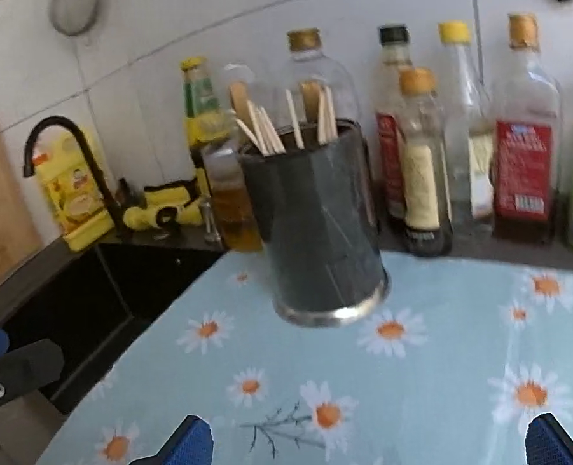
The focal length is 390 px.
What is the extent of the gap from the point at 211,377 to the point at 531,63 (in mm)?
425

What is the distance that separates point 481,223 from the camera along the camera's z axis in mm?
400

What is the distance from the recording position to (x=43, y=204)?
722mm

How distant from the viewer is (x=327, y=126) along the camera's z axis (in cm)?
35.0

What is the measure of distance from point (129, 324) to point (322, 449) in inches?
26.59

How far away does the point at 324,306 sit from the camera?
0.346m

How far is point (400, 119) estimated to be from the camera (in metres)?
0.364

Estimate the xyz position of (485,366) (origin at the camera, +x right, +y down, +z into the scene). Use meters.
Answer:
(0.149, 0.098, 0.255)

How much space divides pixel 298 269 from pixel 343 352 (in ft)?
0.264

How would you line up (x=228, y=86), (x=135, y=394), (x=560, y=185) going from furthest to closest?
(x=228, y=86) → (x=560, y=185) → (x=135, y=394)

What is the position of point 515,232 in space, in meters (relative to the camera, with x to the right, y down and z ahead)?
(0.252, -0.009, 0.385)

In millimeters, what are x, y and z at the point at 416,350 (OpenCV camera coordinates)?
(103, 94, 290)

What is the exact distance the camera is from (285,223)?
31.5 cm

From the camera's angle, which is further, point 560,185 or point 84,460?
point 560,185

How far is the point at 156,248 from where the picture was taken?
634 millimetres

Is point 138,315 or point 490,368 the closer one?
point 490,368

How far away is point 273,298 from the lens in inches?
16.11

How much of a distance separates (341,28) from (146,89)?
0.403 m

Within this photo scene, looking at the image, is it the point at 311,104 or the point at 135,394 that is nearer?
the point at 135,394

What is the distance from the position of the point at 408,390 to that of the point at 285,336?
0.130m

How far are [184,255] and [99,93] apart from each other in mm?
470

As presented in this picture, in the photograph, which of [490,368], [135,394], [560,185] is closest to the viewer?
[490,368]

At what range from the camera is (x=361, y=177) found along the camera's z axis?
1.044ft
